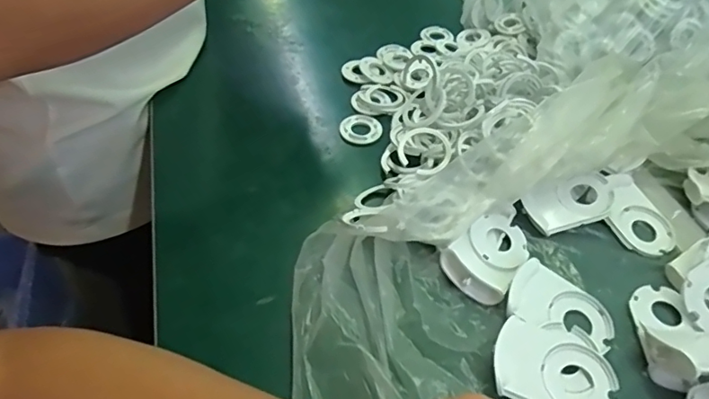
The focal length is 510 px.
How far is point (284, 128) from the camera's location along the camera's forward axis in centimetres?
55.8

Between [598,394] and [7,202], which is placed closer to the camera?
[598,394]

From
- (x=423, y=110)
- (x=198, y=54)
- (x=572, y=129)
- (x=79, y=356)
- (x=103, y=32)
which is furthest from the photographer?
(x=198, y=54)

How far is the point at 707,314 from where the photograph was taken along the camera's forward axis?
0.39 metres

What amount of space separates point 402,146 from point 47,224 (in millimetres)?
402

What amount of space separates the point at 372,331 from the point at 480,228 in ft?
0.44

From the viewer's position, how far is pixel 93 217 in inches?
22.98

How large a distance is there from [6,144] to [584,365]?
56.2cm

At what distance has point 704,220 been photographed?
18.92 inches

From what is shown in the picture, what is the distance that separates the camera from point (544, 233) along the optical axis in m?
0.45

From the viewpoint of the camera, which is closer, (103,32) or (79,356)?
(79,356)

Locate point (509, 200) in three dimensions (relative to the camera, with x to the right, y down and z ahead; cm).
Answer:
(13.4, 0.1, 43.3)

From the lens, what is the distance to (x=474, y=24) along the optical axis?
2.207 feet

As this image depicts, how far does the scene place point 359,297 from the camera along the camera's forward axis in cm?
40.3

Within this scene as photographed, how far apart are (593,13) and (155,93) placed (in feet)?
1.65

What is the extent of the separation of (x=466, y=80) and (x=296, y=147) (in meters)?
0.19

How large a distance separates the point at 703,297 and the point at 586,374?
12.4cm

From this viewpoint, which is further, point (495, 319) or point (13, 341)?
point (495, 319)

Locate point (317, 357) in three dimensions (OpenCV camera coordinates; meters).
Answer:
(-0.025, 0.112, 0.372)

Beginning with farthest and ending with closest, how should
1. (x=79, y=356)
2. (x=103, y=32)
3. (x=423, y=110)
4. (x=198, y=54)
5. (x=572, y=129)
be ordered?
(x=198, y=54), (x=423, y=110), (x=572, y=129), (x=103, y=32), (x=79, y=356)

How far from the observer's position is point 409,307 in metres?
0.40

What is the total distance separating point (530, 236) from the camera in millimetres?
453

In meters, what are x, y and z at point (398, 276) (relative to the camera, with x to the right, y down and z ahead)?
(0.036, 0.061, 0.412)
